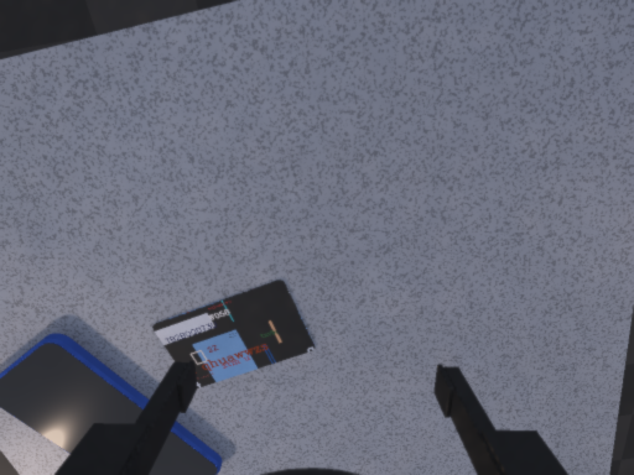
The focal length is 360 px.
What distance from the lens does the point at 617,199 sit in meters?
0.192

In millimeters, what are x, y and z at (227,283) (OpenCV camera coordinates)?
(-52, 27, 206)

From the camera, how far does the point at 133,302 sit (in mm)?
209

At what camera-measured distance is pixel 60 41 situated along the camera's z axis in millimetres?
159

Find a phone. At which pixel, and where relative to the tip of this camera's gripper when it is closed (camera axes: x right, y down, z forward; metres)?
(86,396), offset (-0.144, 0.044, 0.081)

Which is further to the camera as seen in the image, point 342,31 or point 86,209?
point 86,209

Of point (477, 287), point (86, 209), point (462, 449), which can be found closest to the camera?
point (86, 209)

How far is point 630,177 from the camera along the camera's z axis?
0.187 m

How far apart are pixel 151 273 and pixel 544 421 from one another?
0.281 m

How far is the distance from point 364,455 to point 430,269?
0.155 metres

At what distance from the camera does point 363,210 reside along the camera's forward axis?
0.191 meters

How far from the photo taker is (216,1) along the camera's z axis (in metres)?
0.155

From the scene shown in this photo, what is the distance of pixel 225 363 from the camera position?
0.741 ft

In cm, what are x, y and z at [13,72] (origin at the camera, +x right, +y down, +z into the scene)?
(-13.9, -7.5, 16.3)

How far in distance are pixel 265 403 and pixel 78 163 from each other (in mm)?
182

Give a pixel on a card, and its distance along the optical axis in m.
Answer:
(237, 333), 0.218 m

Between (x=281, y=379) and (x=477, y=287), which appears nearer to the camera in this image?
(x=477, y=287)

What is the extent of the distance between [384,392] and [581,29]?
0.225m

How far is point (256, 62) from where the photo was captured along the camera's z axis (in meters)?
0.164
